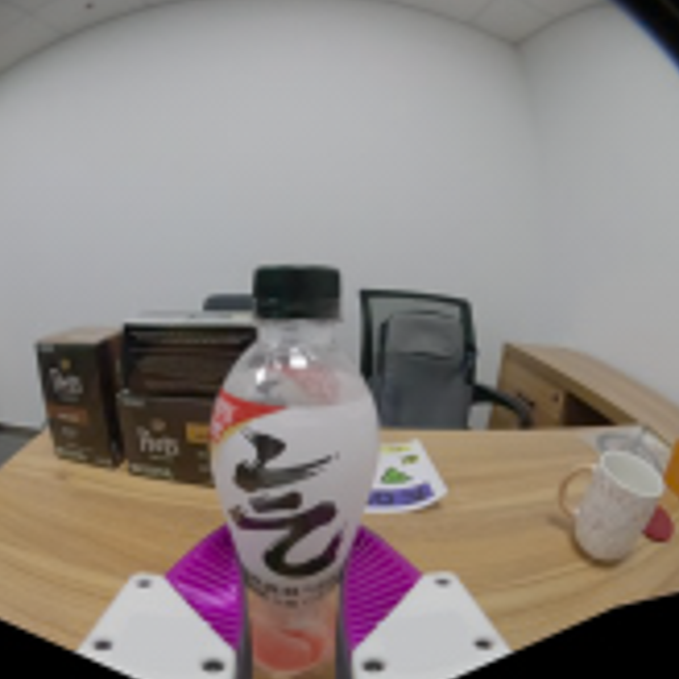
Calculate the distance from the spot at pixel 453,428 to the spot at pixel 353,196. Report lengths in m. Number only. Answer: 1.03
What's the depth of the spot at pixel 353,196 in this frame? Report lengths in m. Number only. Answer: 1.50
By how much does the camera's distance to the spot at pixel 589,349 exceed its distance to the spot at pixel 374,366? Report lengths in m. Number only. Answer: 0.18
